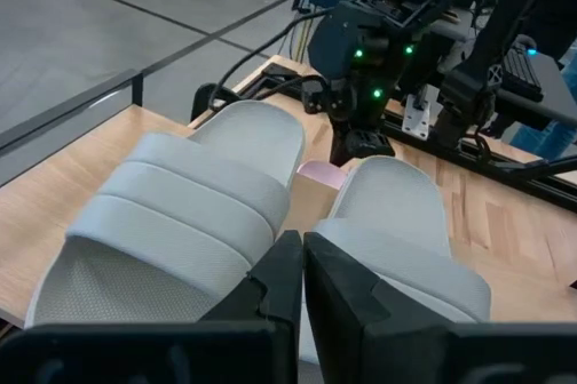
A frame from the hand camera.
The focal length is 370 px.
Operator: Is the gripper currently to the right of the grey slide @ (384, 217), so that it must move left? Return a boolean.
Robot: false
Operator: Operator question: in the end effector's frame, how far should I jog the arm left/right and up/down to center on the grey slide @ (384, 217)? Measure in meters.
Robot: right 0.070, then down 0.057
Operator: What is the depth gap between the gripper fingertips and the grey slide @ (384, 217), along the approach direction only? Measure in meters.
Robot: 0.140
